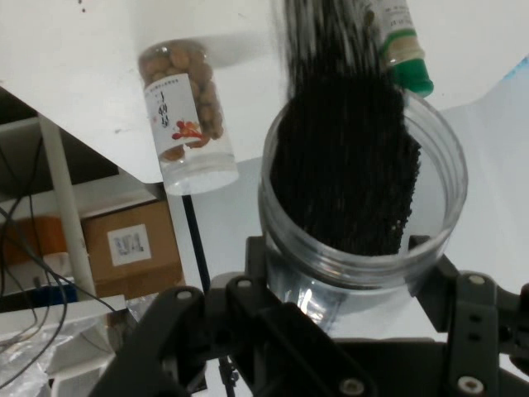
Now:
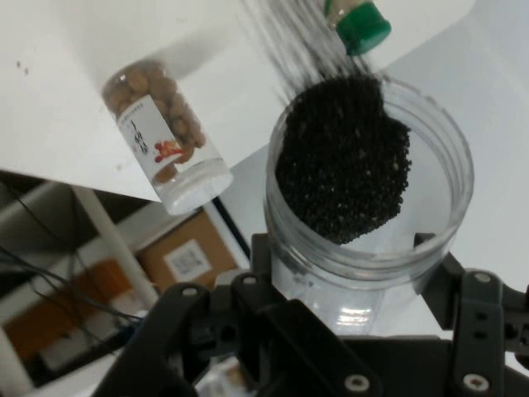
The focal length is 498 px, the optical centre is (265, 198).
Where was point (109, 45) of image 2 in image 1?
[169, 15]
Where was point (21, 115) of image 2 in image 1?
[58, 49]
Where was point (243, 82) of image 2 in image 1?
[264, 93]
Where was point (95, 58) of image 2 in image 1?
[151, 21]
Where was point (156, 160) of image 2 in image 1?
[173, 137]
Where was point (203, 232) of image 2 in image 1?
[154, 221]
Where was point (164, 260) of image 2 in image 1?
[107, 235]
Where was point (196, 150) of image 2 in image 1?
[211, 140]
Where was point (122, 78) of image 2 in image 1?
[164, 49]
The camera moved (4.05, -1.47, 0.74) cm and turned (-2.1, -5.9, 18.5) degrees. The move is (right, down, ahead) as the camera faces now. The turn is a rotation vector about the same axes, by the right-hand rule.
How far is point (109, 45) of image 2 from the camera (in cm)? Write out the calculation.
Match in image 1: (169, 15)
Lens distortion: small
Without the rotation = (169, 15) rotated by (2.1, 5.9, -18.5) degrees = (164, 30)
Disparity in x = 164 - 109 = 55 px
Pixels from centre = 164 - 265 = -101 px
Depth = (focal length × move right - pixels from centre × move ahead) / disparity = (498 × 4.05 - (-101) × 0.74) / 55 = (2016.9 - (-74.74)) / 55 = 2091.64 / 55 = 38.0 cm
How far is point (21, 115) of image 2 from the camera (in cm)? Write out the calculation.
Match in image 1: (58, 49)
Lens distortion: small
Without the rotation = (58, 49) rotated by (2.1, 5.9, -18.5) degrees = (76, 99)
Disparity in x = 76 - 21 = 55 px
Pixels from centre = 76 - 265 = -189 px
Depth = (focal length × move right - pixels from centre × move ahead) / disparity = (498 × 4.05 - (-189) × 0.74) / 55 = (2016.9 - (-139.86)) / 55 = 2156.76 / 55 = 39.2 cm
